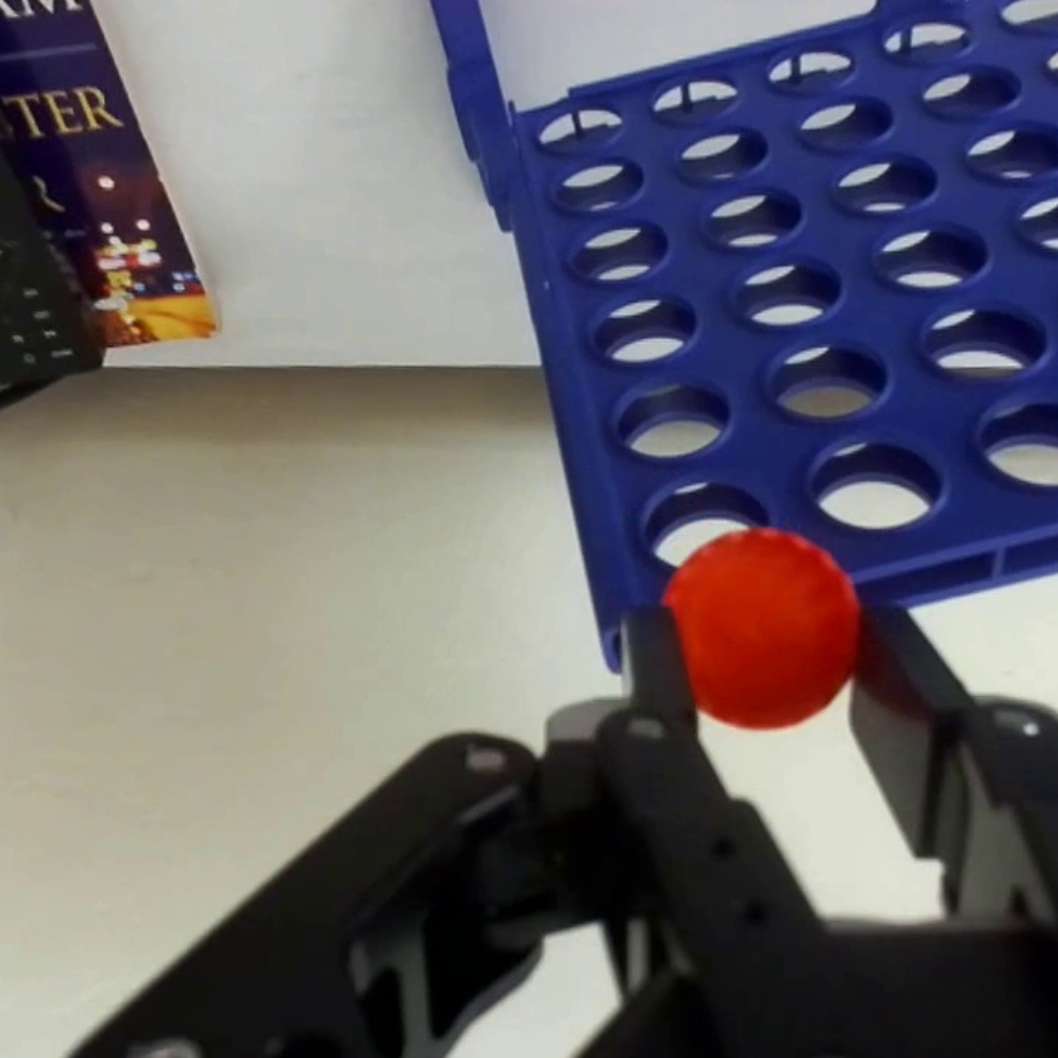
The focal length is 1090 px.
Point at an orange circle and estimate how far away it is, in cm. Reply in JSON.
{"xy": [762, 628], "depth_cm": 16.8}
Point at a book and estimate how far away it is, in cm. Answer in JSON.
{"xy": [94, 179], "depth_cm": 33.6}
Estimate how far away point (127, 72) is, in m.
0.344
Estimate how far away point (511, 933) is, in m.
0.120
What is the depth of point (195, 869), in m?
0.358
